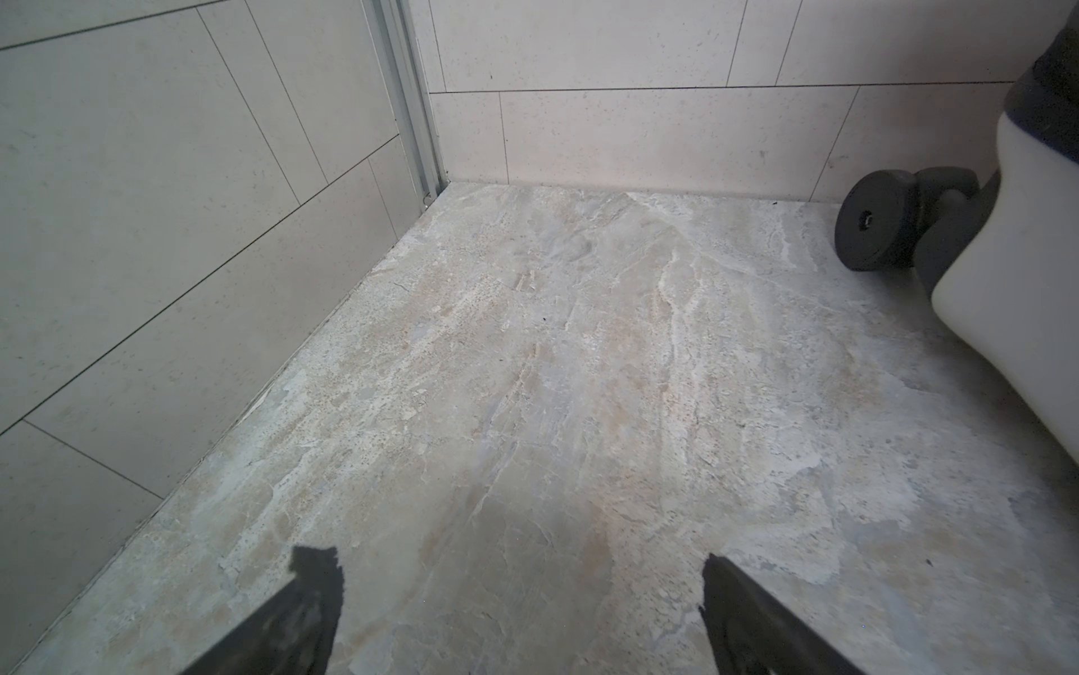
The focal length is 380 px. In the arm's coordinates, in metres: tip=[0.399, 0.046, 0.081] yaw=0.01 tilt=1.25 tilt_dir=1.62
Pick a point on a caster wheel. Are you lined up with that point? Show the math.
Caster wheel: at (878, 212)
Spot straight below the gripper: (539, 641)
Error right in the picture ≈ 0.229 m
Error up in the picture ≈ 0.199 m
Picture right, in the arm's axes = (cos(yaw), sin(yaw)) = (cos(0.01), sin(0.01)) = (1.000, 0.010)
Picture up, in the arm's axes = (-sin(yaw), cos(yaw)) = (-0.010, 1.000)
Move = error right × picture right + error up × picture up = 0.229 × (1.000, 0.010) + 0.199 × (-0.010, 1.000) = (0.227, 0.201) m
New position = tip + move = (0.399, 0.046) + (0.227, 0.201) = (0.626, 0.247) m
Distance to move = √(0.227² + 0.201²) = 0.303 m
Lined up (within 0.02 m)? 0.303 ≥ 0.02, so no
